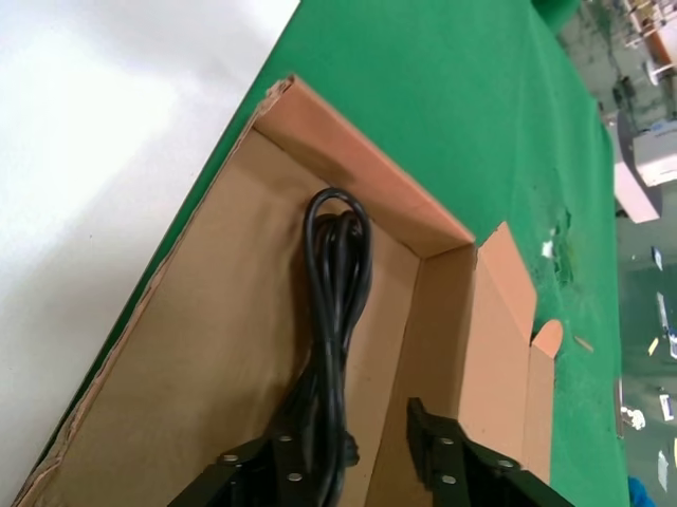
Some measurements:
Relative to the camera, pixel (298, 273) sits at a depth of two hundred sixty-three millimetres.
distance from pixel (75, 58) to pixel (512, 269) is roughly three hundred forty-three millimetres
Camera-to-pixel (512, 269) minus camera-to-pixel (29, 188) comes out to one hundred eighty-seven millimetres.
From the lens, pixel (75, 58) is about two hundred one millimetres away.
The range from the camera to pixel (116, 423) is one hundred eighty-one millimetres.
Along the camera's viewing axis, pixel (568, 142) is six hundred twenty-six millimetres out.
